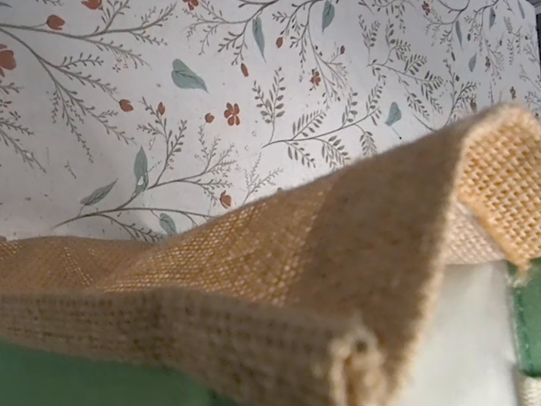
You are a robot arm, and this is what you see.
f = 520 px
farthest of the spot at <59, 37> and the spot at <273, 40>: The spot at <273, 40>.
the spot at <527, 258> depth value: 0.20 m.
the spot at <308, 15> vs the spot at <361, 172> farther: The spot at <308, 15>.
the spot at <273, 40> to the spot at <59, 37> dist: 0.19 m.
line length the spot at <104, 49> to the spot at <68, 221>: 0.11 m.
lens-to-spot at <104, 49> distance: 0.32 m.
viewer distance to the spot at <68, 221>: 0.29 m.
